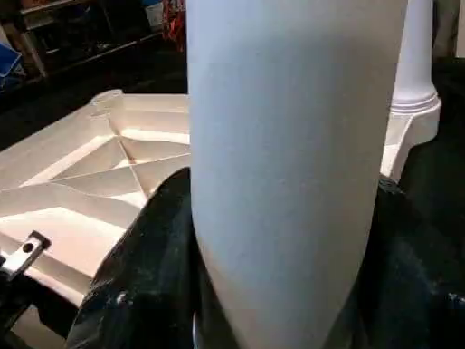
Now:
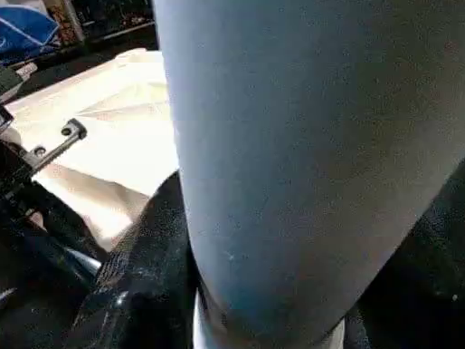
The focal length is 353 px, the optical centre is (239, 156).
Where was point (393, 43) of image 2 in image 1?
out of view
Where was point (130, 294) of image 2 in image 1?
on the gripper
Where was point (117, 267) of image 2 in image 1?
on the gripper
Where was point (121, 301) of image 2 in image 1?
on the gripper
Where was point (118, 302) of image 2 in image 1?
on the gripper
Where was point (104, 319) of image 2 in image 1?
on the gripper
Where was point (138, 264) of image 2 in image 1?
on the gripper
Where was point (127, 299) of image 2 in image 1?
on the gripper
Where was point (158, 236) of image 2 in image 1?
on the gripper
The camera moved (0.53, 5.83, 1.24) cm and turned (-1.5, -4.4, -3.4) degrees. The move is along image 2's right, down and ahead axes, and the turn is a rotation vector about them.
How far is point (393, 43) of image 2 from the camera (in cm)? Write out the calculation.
Same point in image 1: out of view, so can't triangulate
Depth by eye: about 3.6 cm
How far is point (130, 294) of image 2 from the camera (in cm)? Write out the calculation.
Same point in image 1: it moves with the camera, so can't triangulate
Depth by eye: about 6.3 cm
